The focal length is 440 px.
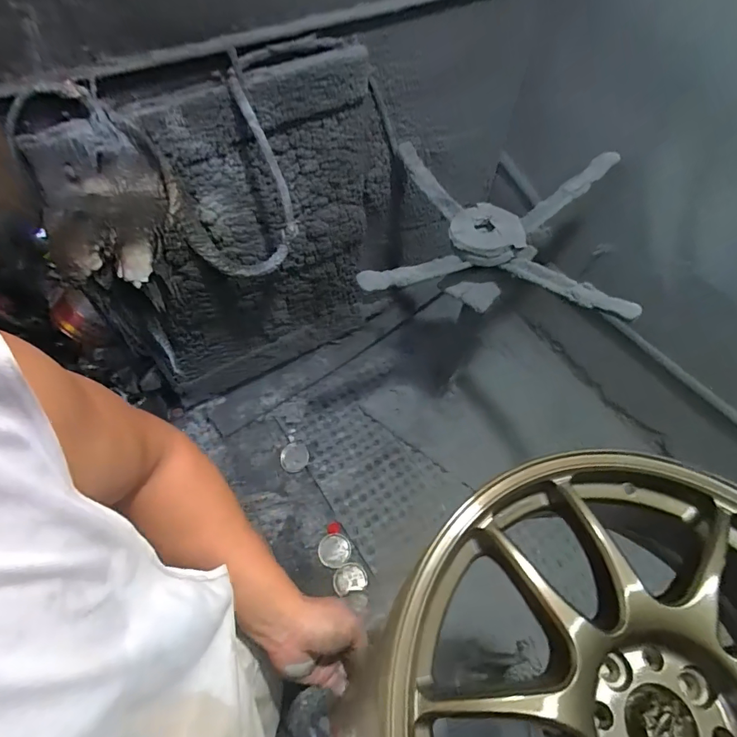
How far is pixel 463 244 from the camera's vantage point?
103.2cm

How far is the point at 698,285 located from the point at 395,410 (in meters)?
1.034

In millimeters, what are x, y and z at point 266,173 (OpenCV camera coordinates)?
(-232, -442, 1011)

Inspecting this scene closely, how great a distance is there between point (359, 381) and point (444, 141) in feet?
2.836

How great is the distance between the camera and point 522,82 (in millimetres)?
1265

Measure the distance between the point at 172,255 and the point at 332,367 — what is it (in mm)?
901

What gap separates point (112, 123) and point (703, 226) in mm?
1471

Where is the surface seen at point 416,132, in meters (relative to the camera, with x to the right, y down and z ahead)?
(0.139, -0.679, 1.278)

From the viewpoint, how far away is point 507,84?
126.1cm

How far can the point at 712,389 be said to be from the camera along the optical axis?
149.5 cm

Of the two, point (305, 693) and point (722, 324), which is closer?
point (305, 693)

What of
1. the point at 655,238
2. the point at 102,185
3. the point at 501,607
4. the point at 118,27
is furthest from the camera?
the point at 655,238

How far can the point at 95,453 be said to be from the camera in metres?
0.274

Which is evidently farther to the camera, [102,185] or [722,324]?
[722,324]

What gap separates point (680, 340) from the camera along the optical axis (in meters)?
1.468

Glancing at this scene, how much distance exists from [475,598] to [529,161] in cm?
133.4

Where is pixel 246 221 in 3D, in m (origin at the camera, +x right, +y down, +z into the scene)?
(-0.288, -0.346, 1.050)

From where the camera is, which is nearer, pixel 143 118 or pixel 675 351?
pixel 143 118

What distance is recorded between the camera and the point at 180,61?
0.785 metres

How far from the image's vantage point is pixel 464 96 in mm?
1244

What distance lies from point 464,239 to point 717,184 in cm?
75.4

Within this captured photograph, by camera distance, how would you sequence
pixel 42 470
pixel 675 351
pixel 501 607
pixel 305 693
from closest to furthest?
pixel 42 470 < pixel 501 607 < pixel 305 693 < pixel 675 351

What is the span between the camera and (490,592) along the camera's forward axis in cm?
110.4
